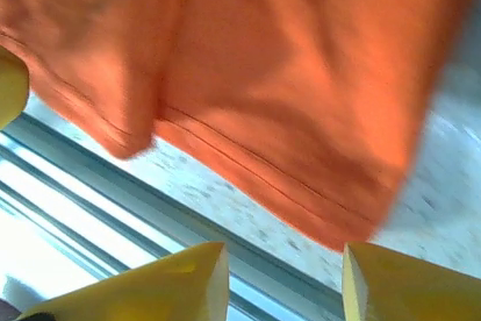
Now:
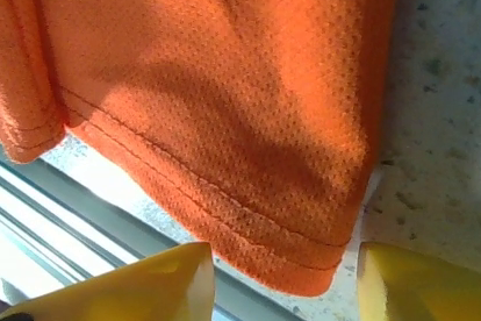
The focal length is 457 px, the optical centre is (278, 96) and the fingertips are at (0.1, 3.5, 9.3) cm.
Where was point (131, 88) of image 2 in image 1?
[239, 113]
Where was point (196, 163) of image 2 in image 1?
[286, 166]
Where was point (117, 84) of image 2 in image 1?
[227, 109]
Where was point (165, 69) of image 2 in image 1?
[271, 104]
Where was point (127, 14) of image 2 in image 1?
[249, 66]
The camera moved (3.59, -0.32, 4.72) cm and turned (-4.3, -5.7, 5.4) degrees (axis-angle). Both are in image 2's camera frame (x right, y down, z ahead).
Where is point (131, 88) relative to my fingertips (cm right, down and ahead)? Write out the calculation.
In image 1: (239, 113)
Lens distortion: small
Without the rotation = (239, 113) rotated by (4.3, 5.7, -5.4) degrees = (285, 80)
Shift in x = 285 - 131 = 154 px
Pixels from centre = 285 - 278 = 7 px
Depth = (focal length × move right - pixels from centre × move ahead) / shift = (457 × 3.59 - 7 × 4.72) / 154 = (1640.63 - 33.04) / 154 = 1607.59 / 154 = 10.4 cm
Right of the camera = (x - centre x) × depth / focal length = (131 - 278) × 10.4 / 457 = -3.3 cm
Down from the camera = (y - centre y) × depth / focal length = (88 - 96) × 10.4 / 457 = -0.2 cm
From the fingertips = (right, down, depth) - fingertips = (-3.3, -0.2, 10.4) - (0.1, 3.5, 9.3) = (-3.4, -3.7, 1.1) cm
Would the fingertips close on that exact spot? no
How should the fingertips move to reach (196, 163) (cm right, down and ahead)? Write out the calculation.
In image 1: (286, 166)
Lens distortion: small
Without the rotation = (286, 166) rotated by (4.3, 5.7, -5.4) degrees = (336, 128)
Shift in x = 336 - 196 = 140 px
Pixels from centre = 336 - 278 = 58 px
Depth = (focal length × move right - pixels from centre × move ahead) / shift = (457 × 3.59 - 58 × 4.72) / 140 = (1640.63 - 273.76) / 140 = 1366.87 / 140 = 9.8 cm
Right of the camera = (x - centre x) × depth / focal length = (196 - 278) × 9.8 / 457 = -1.8 cm
Down from the camera = (y - centre y) × depth / focal length = (163 - 96) × 9.8 / 457 = 1.4 cm
From the fingertips = (right, down, depth) - fingertips = (-1.8, 1.4, 9.8) - (0.1, 3.5, 9.3) = (-1.9, -2.1, 0.5) cm
Would the fingertips close on that exact spot? maybe
